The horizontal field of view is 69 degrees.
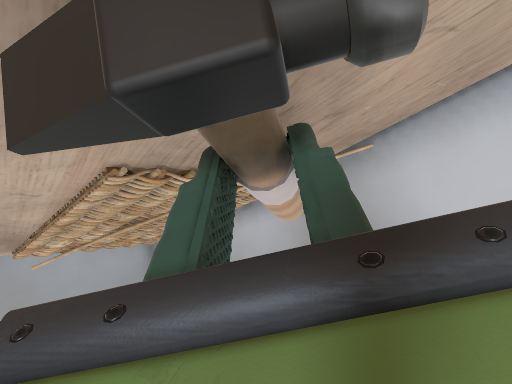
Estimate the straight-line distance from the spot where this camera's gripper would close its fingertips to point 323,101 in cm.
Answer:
13.0

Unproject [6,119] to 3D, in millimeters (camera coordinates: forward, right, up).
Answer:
(94, -63, 18)

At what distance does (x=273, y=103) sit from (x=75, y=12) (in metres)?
0.050

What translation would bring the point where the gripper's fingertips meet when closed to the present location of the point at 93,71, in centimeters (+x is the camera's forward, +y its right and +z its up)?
(-10.5, -3.7, 0.9)

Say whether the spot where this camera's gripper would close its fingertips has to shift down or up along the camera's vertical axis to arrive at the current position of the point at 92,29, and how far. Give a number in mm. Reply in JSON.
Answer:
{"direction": "up", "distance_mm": 18}

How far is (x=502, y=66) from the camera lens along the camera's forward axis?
29.8 cm

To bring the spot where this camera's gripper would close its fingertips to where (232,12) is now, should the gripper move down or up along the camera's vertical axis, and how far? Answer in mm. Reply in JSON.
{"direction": "up", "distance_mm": 18}

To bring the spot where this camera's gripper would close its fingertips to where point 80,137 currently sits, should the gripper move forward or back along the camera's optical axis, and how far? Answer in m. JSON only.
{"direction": "back", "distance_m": 0.091}

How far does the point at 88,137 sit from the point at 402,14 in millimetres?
78

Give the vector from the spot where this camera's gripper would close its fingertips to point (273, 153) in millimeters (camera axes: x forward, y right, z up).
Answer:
(-40, 4, -2)

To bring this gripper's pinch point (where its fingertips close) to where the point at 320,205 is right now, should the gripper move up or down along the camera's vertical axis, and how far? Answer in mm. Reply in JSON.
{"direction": "down", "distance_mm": 21}

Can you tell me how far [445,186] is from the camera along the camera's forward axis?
36.1 cm

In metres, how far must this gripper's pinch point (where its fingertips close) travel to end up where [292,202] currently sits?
0.077

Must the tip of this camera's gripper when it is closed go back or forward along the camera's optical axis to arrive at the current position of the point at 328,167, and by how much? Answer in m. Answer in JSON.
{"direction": "back", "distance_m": 0.058}

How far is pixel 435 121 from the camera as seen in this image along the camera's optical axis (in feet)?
1.203

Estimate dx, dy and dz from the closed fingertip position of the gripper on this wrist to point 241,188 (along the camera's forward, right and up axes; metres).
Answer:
(0.260, -0.020, -0.013)

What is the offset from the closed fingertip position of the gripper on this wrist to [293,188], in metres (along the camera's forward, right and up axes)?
(0.033, 0.019, -0.015)

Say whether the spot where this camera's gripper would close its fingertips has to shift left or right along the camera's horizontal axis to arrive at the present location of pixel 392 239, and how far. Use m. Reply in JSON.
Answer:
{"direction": "right", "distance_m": 0.023}

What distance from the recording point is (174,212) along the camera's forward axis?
12.9 centimetres

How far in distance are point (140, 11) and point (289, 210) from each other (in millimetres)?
208
